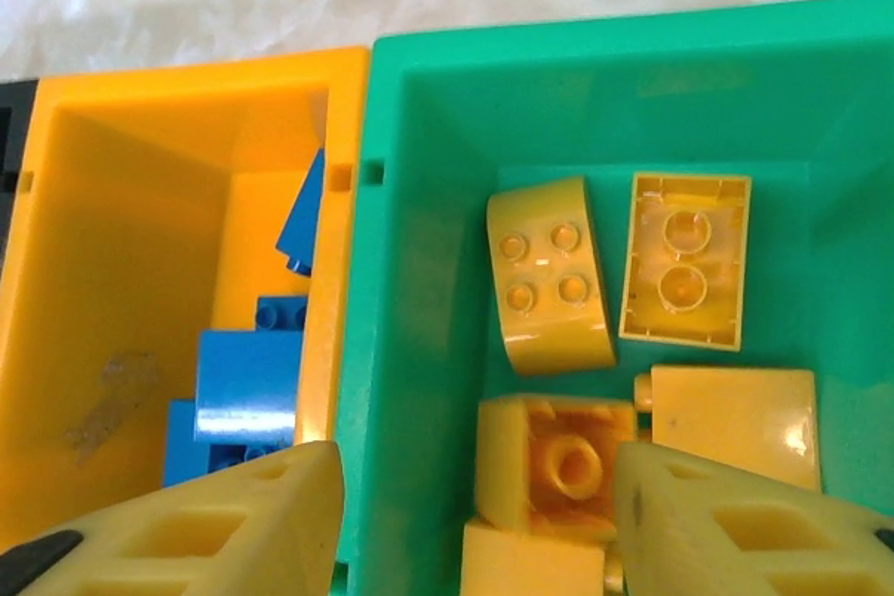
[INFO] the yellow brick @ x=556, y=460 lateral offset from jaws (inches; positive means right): 0.8
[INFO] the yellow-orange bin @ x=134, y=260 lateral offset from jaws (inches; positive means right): -4.7
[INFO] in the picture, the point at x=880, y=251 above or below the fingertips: above
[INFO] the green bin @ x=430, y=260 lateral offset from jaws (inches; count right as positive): -0.5
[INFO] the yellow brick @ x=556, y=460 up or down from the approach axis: down
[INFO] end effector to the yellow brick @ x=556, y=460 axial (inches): 1.8
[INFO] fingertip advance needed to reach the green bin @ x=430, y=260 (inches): 2.6
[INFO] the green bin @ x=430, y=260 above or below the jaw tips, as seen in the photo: above
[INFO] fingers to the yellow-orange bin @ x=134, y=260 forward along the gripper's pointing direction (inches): 4.4
